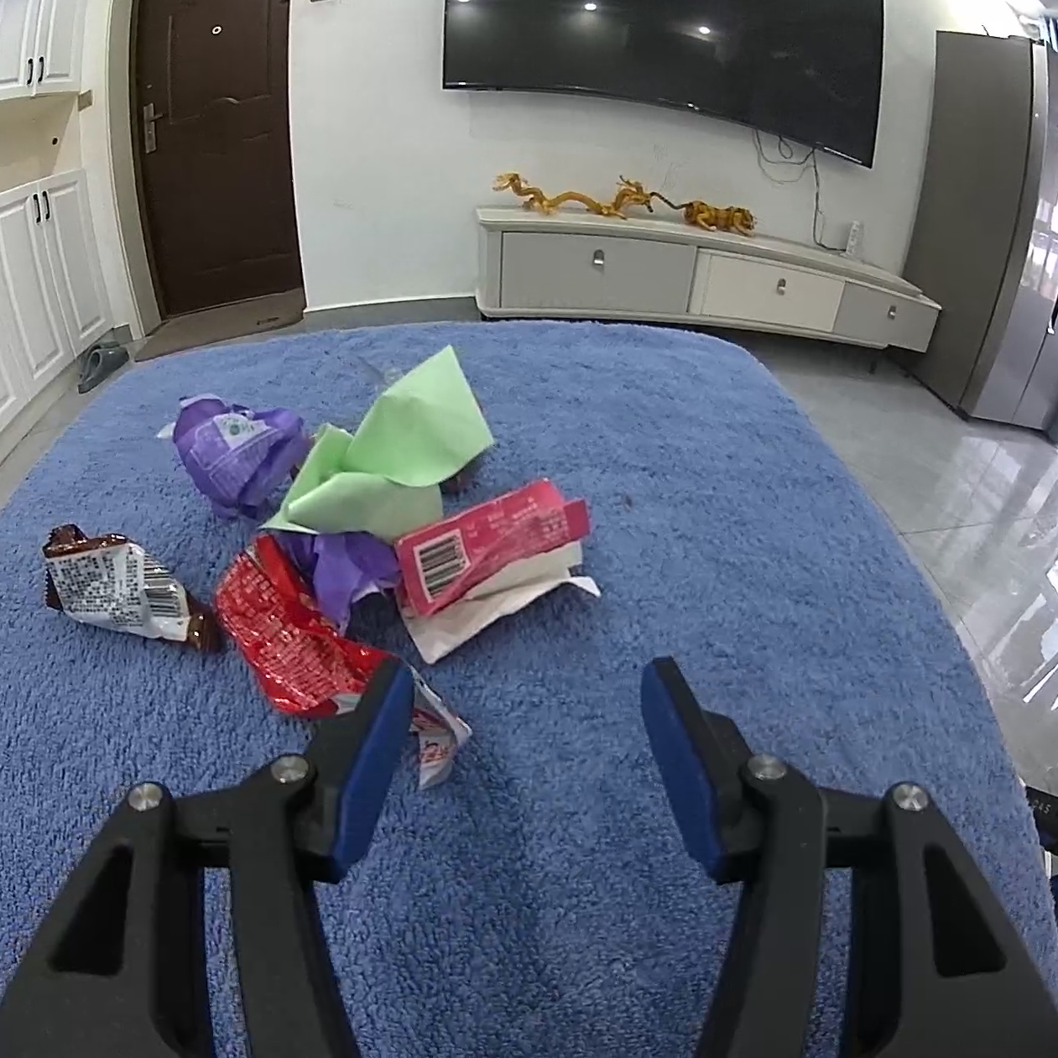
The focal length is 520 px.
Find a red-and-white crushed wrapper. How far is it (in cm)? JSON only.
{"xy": [458, 552], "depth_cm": 17.9}
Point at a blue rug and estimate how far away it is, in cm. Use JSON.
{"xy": [528, 904], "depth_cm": 11.4}
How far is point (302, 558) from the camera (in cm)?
16.6
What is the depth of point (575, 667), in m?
0.173
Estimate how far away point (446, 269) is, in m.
1.517
